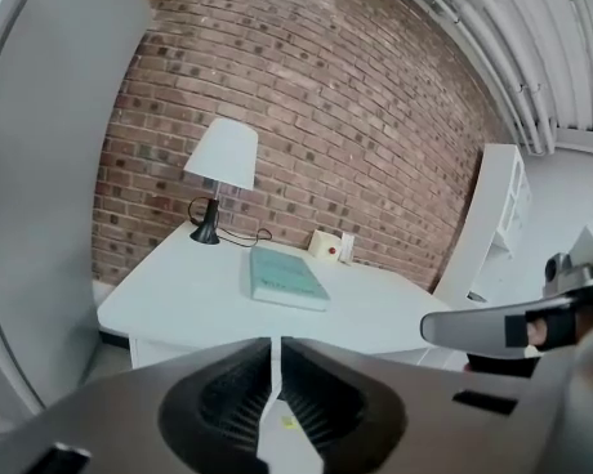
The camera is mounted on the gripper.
Distance from camera: which is greater, the point at <222, 308> or the lamp at <221, 160>? Tell me briefly.
the lamp at <221, 160>
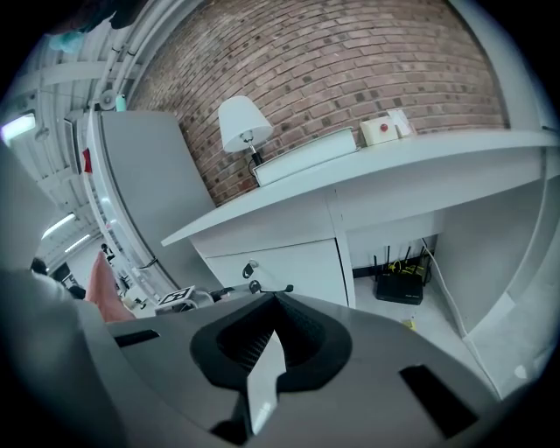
Distance from camera: which is greater, the handle at <263, 289> or the point at <228, 290>? Tell me briefly.
the handle at <263, 289>
